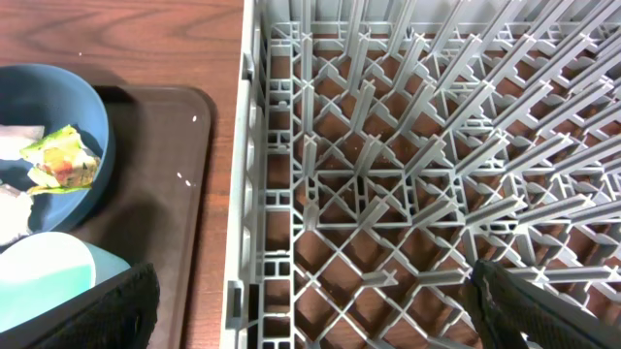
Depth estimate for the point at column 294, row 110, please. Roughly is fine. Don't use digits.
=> Thirty-six centimetres
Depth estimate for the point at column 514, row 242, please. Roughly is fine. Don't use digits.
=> Thirty centimetres
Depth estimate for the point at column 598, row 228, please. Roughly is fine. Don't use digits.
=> Thirty-one centimetres
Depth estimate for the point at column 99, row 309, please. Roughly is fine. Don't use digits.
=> Seven centimetres
